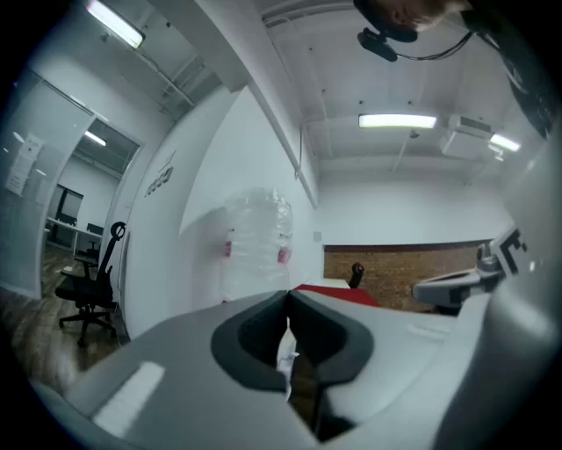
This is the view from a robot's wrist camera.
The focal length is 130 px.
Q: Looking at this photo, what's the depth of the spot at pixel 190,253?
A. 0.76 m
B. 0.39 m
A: B. 0.39 m
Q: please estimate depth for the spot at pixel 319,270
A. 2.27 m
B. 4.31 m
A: A. 2.27 m
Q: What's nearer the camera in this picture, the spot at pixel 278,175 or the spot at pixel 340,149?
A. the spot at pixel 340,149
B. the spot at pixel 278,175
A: B. the spot at pixel 278,175
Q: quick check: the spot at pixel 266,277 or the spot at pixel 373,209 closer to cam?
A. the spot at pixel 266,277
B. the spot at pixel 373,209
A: A. the spot at pixel 266,277
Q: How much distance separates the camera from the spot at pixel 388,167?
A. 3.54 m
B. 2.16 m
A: B. 2.16 m
